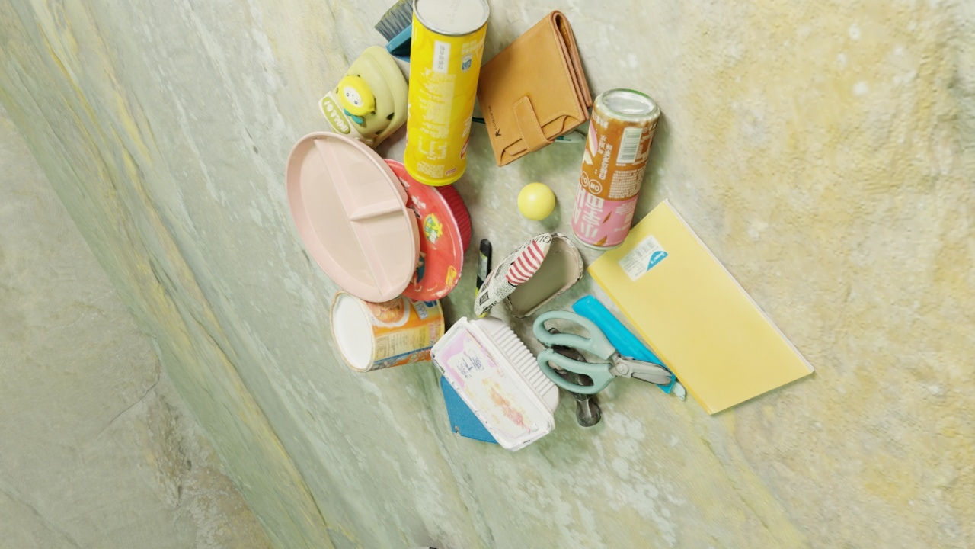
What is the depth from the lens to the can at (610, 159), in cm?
64.9
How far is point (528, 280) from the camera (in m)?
0.763
